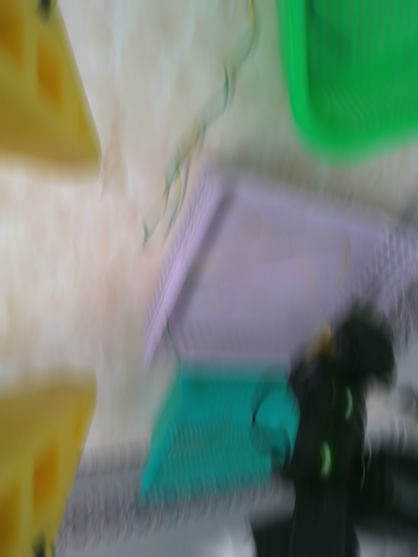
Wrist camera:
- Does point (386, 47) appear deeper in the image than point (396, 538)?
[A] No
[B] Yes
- [B] Yes
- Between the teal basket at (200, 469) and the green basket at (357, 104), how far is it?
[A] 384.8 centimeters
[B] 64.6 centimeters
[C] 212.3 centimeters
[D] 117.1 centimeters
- [B] 64.6 centimeters
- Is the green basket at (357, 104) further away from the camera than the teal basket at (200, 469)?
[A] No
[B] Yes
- [A] No
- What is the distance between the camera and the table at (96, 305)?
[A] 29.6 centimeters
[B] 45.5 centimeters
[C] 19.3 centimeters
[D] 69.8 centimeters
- [B] 45.5 centimeters
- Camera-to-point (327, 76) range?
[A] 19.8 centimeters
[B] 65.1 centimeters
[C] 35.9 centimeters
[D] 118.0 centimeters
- [C] 35.9 centimeters
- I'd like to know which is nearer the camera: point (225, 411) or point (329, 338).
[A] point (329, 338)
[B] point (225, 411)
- [A] point (329, 338)
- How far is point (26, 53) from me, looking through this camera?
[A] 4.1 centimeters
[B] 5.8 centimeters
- [B] 5.8 centimeters
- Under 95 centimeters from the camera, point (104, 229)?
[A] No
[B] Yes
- [B] Yes
